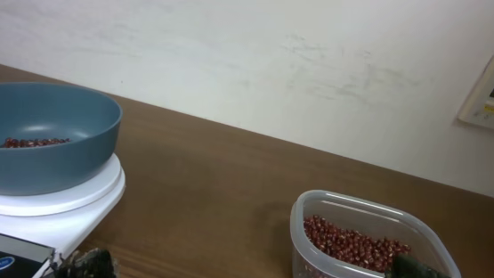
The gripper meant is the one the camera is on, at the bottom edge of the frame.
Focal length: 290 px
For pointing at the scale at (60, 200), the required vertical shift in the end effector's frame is down.
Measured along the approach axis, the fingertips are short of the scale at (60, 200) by 0.168 metres.
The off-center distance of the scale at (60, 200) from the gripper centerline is 0.192 metres to the left.
